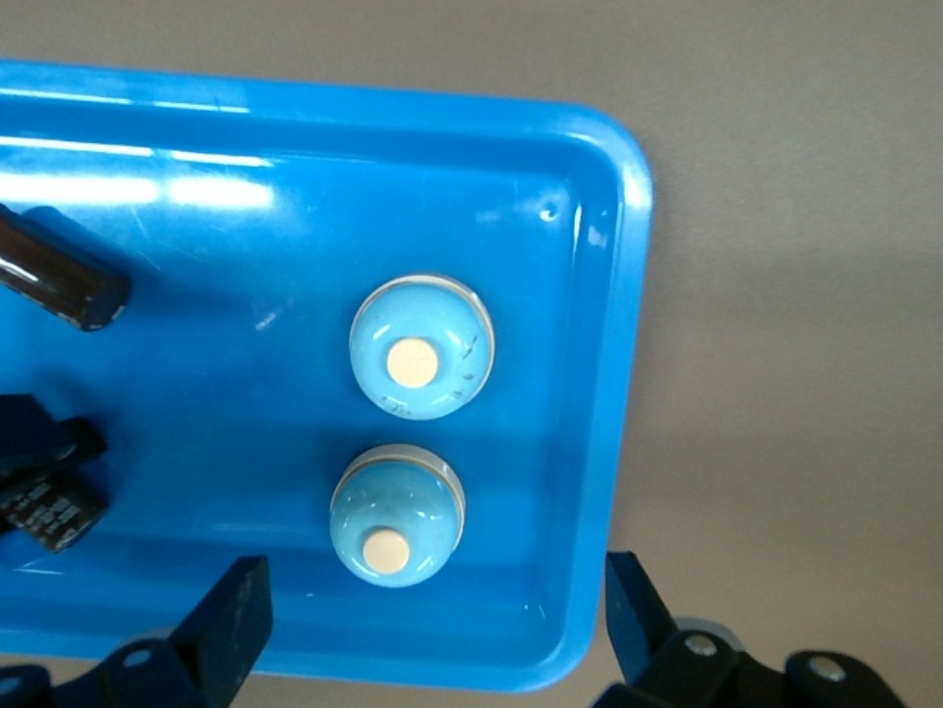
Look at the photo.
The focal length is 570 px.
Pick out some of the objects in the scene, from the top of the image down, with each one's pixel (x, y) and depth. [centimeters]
- blue plastic tray: [249, 223], 25.5 cm
- dark brown bottle: [67, 280], 23.8 cm
- light blue round container: [422, 347], 22.2 cm
- light blue round container: [398, 511], 24.6 cm

